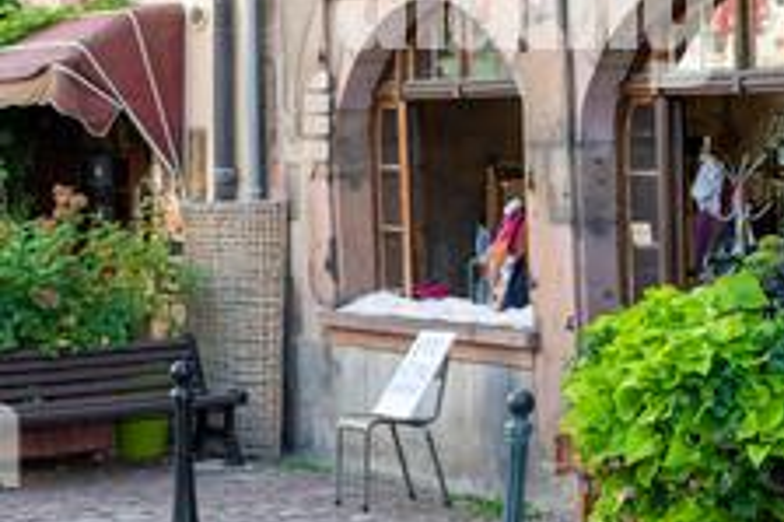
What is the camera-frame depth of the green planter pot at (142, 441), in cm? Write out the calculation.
Edges: (116, 441), (169, 441)
Physical span across the line of sight ~ 28.2 cm
Span in the image = 169 - 116 = 53 px
Focal length ~ 3130 px
Distance from the camera = focal length * physical span / span in the image = 3130 * 28.2 / 53 = 1665.4 cm
